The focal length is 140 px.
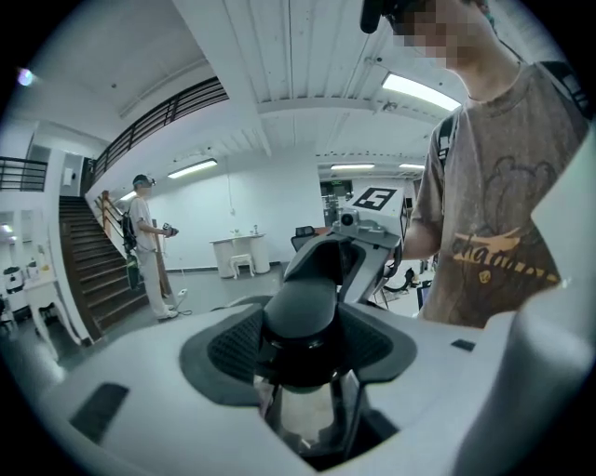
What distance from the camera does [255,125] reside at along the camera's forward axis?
5.494 ft

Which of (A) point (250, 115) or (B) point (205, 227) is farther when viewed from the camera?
(B) point (205, 227)

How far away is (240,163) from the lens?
108.10 inches

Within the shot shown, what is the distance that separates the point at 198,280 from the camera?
2399 millimetres

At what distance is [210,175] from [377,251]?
3621mm

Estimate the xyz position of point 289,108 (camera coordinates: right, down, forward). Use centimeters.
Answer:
(-12.5, -169.1, 145.2)

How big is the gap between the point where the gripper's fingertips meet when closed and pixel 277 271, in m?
2.620

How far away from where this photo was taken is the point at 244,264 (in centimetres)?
264.9

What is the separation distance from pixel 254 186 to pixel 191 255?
2260mm

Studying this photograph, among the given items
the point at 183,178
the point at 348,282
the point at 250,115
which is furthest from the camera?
the point at 183,178

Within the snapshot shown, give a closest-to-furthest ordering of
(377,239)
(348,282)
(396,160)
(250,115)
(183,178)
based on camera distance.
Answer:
(348,282) < (377,239) < (250,115) < (183,178) < (396,160)

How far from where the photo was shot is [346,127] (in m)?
2.208

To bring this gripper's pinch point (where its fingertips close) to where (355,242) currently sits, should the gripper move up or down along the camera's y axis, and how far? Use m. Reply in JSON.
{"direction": "up", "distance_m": 0.046}

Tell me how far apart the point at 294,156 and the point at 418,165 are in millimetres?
4012

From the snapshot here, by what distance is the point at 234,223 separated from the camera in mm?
2879

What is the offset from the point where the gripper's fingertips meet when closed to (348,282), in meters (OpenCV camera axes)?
(0.042, -0.008, 0.021)

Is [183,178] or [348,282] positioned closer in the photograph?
[348,282]

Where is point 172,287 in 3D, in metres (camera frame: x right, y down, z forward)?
(-2.355, 0.954, 2.018)

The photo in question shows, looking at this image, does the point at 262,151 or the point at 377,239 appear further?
the point at 262,151

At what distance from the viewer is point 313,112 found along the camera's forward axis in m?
1.569

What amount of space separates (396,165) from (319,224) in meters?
3.566

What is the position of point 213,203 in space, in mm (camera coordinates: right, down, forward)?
(-1896, -758, 2813)

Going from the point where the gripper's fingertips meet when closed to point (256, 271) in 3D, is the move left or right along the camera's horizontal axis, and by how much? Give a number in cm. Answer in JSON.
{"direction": "left", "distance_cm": 82.4}

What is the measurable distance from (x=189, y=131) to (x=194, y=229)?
2.097 meters

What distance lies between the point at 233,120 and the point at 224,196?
1.630m

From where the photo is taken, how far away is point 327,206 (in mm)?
4848

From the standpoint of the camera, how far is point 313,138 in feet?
8.359
